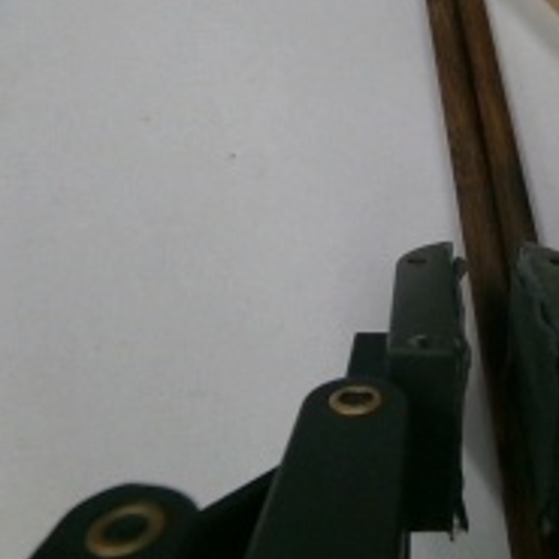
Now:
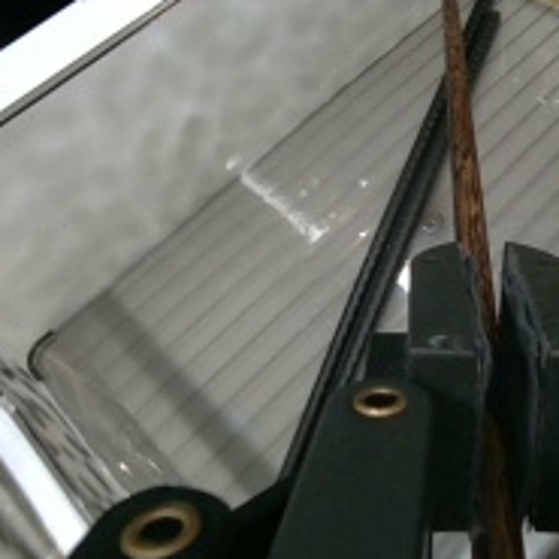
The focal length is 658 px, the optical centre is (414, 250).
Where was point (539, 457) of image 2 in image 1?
on the gripper
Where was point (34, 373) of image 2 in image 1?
out of view
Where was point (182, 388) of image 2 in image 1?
out of view
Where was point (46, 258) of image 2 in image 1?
out of view
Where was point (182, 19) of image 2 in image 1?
out of view
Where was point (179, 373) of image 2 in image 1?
out of view
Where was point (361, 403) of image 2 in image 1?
on the gripper
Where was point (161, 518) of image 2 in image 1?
on the gripper
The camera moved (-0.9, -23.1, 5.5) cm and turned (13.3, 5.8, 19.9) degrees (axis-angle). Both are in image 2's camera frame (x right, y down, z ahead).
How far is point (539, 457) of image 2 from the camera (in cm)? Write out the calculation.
In image 1: it moves with the camera, so can't triangulate
Depth ≈ 7.7 cm
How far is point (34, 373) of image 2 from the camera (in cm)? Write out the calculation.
In image 1: out of view, so can't triangulate
Depth ≈ 21.9 cm
